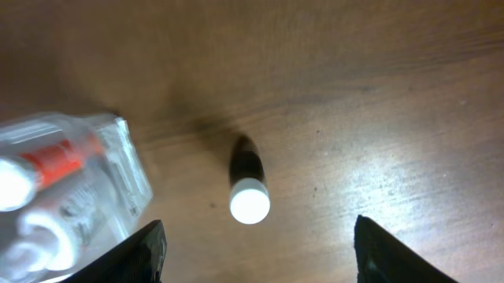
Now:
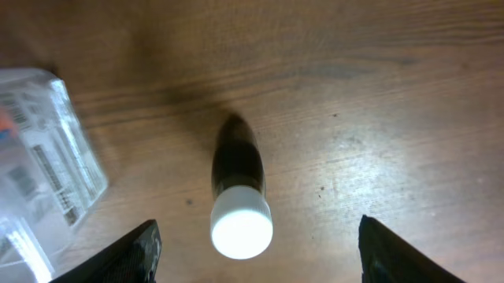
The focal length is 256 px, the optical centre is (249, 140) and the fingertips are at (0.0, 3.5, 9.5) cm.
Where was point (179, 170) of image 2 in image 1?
[204, 180]
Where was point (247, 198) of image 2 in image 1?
[252, 184]
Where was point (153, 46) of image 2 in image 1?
[184, 92]
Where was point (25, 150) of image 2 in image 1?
[109, 165]
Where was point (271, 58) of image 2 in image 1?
[266, 94]
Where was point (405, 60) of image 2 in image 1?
[365, 87]
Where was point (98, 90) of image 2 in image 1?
[147, 124]
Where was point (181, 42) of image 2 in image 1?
[203, 87]
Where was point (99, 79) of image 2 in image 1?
[147, 117]
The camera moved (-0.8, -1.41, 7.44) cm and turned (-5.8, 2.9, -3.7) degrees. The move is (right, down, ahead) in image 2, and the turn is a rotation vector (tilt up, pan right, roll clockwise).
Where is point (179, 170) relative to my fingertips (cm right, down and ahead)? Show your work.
In image 1: (204, 180)
Lens distortion: small
Without the rotation = (204, 180) rotated by (5.8, -2.9, 3.7) degrees = (189, 151)
Parallax in y = 151 − 170 = -19 px
Pixels from centre = 151 − 140 = 11 px
Depth = (focal length × move down − pixels from centre × move ahead) ÷ parallax = (256 × (-1.41) − 11 × 7.44) ÷ (-19) = (-360.96 − 81.84) ÷ (-19) = -442.8 ÷ (-19) = 23.3 cm
Right of the camera = (x − centre x) × depth ÷ focal length = (179 − 249) × 23.3 ÷ 256 = -6.4 cm
Down from the camera = (y − centre y) × depth ÷ focal length = (170 − 140) × 23.3 ÷ 256 = 2.7 cm
Offset = (right, down, depth) − fingertips = (-6.4, 2.7, 23.3) − (0.0, 3.5, 9.5) = (-6.4, -0.8, 13.8) cm
Between the fingers? no
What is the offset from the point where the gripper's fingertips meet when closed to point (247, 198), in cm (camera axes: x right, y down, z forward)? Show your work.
In image 1: (252, 184)
Lens distortion: small
Without the rotation = (252, 184) rotated by (5.8, -2.9, 3.7) degrees = (237, 157)
Parallax in y = 157 − 198 = -41 px
Pixels from centre = 157 − 140 = 17 px
Depth = (focal length × move down − pixels from centre × move ahead) ÷ parallax = (256 × (-1.41) − 17 × 7.44) ÷ (-41) = (-360.96 − 126.48) ÷ (-41) = -487.44 ÷ (-41) = 11.9 cm
Right of the camera = (x − centre x) × depth ÷ focal length = (247 − 249) × 11.9 ÷ 256 = -0.1 cm
Down from the camera = (y − centre y) × depth ÷ focal length = (198 − 140) × 11.9 ÷ 256 = 2.7 cm
Offset = (right, down, depth) − fingertips = (-0.1, 2.7, 11.9) − (0.0, 3.5, 9.5) = (-0.1, -0.8, 2.4) cm
Between the fingers? no
